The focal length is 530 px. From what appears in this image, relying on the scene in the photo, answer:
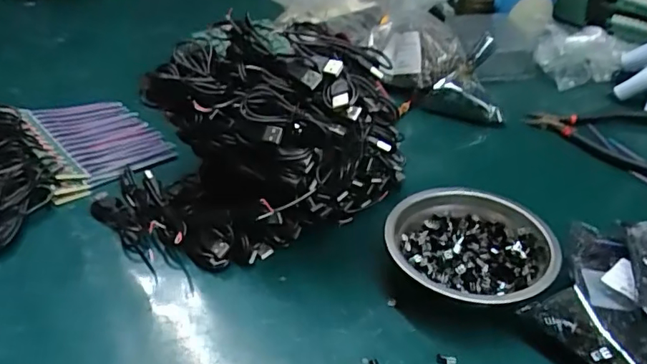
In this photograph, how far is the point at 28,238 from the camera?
1.503 feet

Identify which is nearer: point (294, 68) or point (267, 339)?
point (267, 339)

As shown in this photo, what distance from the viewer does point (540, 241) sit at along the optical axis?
0.43 meters

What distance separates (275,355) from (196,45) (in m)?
0.29

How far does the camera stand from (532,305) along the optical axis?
0.37 m

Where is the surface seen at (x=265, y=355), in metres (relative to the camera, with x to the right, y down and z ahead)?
(-0.040, 0.119, 0.367)

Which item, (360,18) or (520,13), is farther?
(360,18)

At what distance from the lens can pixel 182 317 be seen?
0.39 meters

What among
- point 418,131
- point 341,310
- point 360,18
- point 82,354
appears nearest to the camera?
point 82,354

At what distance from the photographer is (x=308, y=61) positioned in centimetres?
42.9

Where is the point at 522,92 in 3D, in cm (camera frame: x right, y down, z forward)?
(28.4, -12.9, 76.5)

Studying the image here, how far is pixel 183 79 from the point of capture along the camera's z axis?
454mm

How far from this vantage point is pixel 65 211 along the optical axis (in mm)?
493

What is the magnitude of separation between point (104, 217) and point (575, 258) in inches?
15.72

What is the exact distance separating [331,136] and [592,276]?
0.22 meters

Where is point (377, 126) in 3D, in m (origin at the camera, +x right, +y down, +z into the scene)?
(0.051, -0.052, 0.503)

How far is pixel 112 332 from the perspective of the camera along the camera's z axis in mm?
380

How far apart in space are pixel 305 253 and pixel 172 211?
0.12m

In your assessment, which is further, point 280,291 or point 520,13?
point 520,13

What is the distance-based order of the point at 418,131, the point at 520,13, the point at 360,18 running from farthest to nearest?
the point at 360,18, the point at 520,13, the point at 418,131

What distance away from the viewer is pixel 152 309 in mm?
396

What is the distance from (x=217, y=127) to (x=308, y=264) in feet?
0.45

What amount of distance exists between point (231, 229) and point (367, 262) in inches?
4.57
